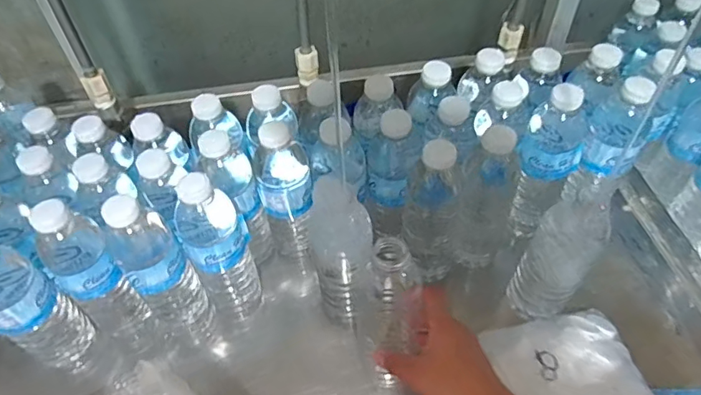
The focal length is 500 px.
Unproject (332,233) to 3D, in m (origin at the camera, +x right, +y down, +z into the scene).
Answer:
(-0.017, 0.033, 0.461)

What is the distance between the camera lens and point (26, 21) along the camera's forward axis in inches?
28.41

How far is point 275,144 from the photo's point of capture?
50.1cm

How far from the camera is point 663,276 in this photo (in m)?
0.610

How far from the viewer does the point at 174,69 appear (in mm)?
767

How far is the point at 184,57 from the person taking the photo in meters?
0.753

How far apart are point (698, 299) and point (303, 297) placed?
47.2cm

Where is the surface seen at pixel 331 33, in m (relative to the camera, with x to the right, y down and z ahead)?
(-0.029, -0.255, 0.775)

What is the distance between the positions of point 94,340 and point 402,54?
598 millimetres

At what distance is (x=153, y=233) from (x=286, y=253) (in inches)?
8.51

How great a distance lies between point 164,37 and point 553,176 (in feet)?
1.877

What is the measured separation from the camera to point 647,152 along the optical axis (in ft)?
2.282

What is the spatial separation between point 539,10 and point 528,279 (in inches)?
17.80

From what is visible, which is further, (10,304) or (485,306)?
(485,306)

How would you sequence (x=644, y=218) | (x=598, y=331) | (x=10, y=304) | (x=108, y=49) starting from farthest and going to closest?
(x=108, y=49)
(x=644, y=218)
(x=598, y=331)
(x=10, y=304)

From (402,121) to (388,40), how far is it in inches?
12.89

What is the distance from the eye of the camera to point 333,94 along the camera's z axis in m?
0.551

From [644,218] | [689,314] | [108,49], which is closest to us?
[689,314]

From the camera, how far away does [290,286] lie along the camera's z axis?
658 millimetres

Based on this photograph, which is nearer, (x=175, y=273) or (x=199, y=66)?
(x=175, y=273)

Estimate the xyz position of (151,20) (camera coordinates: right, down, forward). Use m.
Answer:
(-0.287, -0.256, 0.712)

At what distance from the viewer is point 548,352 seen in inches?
18.87

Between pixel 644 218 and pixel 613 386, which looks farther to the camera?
pixel 644 218
